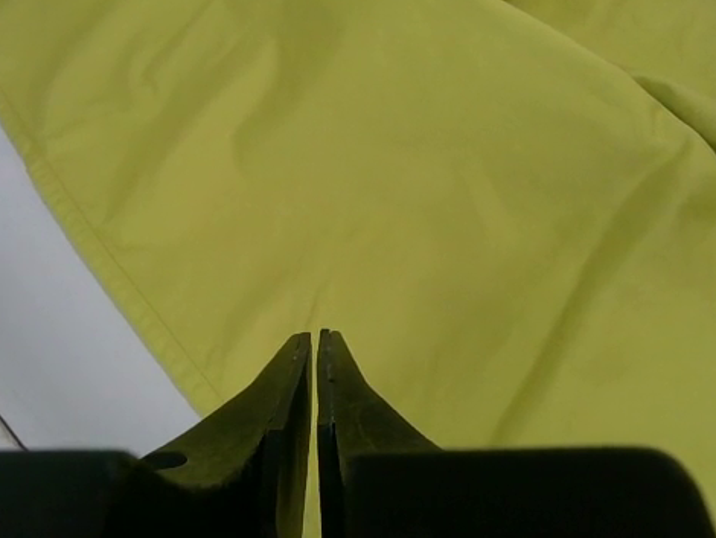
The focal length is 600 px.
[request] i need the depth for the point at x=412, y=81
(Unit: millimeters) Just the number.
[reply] 297
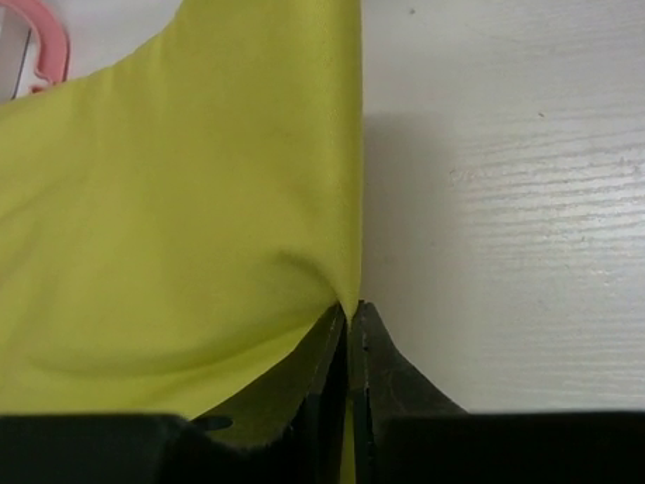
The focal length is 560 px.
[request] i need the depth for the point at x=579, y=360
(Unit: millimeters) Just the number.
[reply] 199
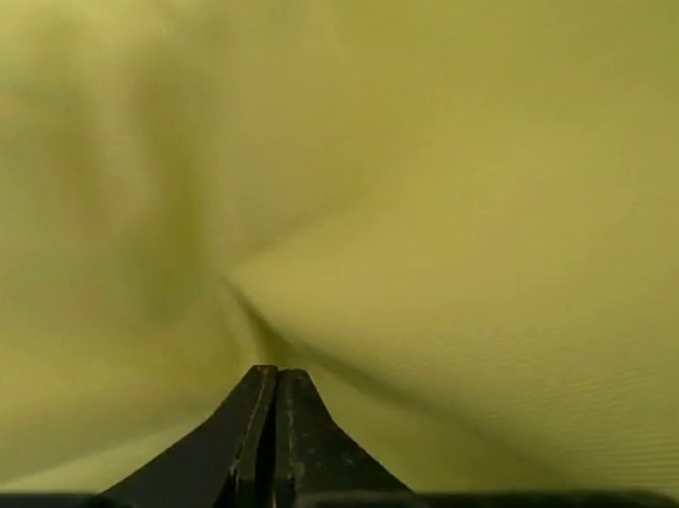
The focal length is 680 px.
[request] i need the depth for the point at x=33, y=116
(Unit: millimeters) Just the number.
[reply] 156
